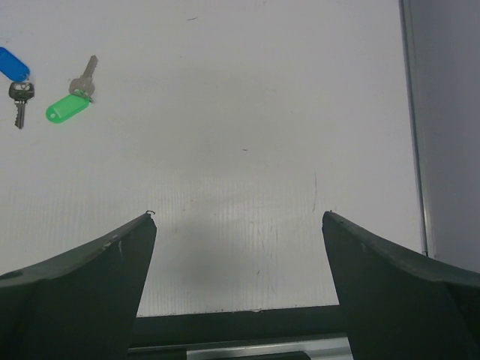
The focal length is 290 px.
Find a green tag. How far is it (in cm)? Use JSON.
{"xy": [70, 105], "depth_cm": 31.9}
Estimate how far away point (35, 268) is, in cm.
7.9
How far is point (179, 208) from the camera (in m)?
0.325
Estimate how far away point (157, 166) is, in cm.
32.7
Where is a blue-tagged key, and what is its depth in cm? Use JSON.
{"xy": [16, 70], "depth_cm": 31.4}
